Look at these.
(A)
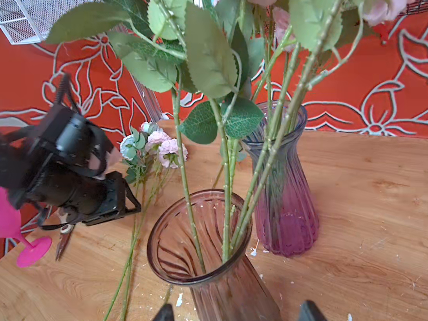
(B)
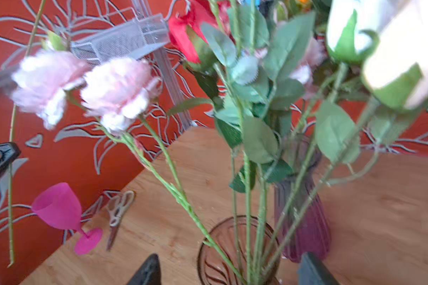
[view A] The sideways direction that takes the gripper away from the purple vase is left.
